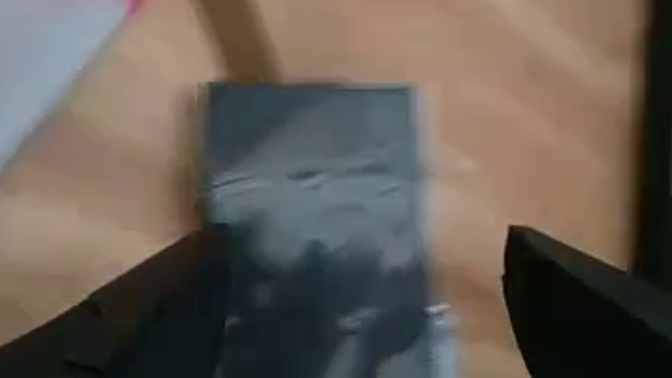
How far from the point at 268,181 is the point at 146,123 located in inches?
1.32

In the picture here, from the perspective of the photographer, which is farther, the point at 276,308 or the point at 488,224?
the point at 488,224

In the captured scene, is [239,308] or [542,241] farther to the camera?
[239,308]

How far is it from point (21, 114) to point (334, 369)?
0.093 m

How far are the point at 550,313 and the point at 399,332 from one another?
67mm

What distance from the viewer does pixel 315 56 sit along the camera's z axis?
17.8cm

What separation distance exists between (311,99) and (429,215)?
0.216ft

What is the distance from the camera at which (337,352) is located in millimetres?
148

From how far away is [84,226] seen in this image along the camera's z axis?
13.7 centimetres

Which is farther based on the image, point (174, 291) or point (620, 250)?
point (620, 250)

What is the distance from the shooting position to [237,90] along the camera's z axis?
0.488ft

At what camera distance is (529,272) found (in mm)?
96

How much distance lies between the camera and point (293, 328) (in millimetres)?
145

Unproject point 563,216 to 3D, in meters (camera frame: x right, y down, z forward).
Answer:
(0.090, 0.011, 0.244)

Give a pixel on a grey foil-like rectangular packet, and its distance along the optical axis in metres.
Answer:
[317, 243], 0.150 metres

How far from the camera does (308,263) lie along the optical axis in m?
0.148

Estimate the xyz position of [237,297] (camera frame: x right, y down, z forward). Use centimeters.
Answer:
(-2.3, 2.5, 14.1)

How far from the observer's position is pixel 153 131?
0.148 m
